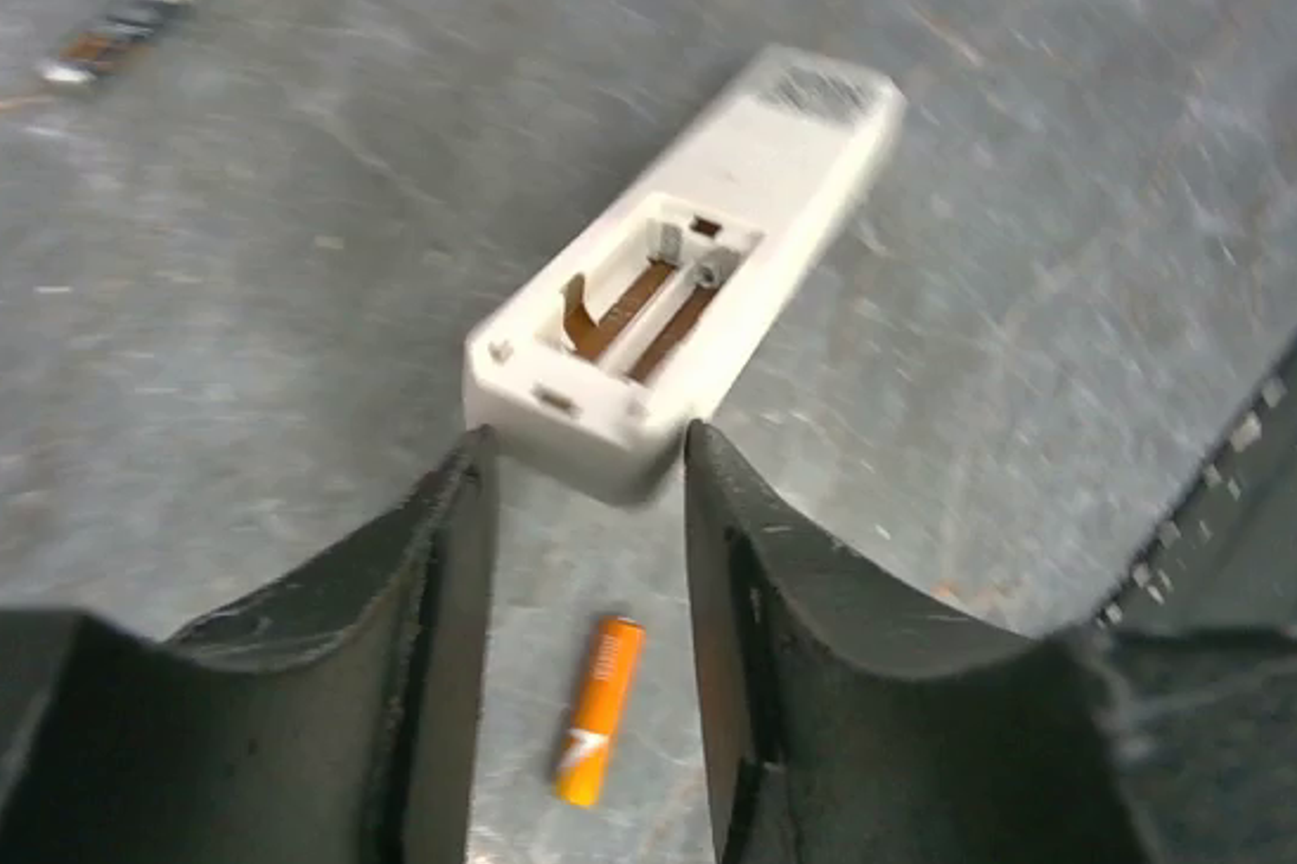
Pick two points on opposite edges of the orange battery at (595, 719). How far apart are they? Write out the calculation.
True size: about 4.3 cm
Edge pixels: (572, 801), (624, 619)
Apparent size = sqrt((624 - 572)^2 + (801 - 619)^2) = 189 px
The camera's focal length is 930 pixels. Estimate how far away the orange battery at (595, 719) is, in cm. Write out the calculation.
Distance from the camera = focal length * true size / apparent size = 930 * 4.3 / 189 = 21.2 cm
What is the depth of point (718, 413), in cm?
24.3
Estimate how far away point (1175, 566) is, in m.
0.266
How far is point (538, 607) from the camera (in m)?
0.227
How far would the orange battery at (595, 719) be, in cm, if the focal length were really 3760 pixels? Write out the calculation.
Distance from the camera = focal length * true size / apparent size = 3760 * 4.3 / 189 = 85.5 cm
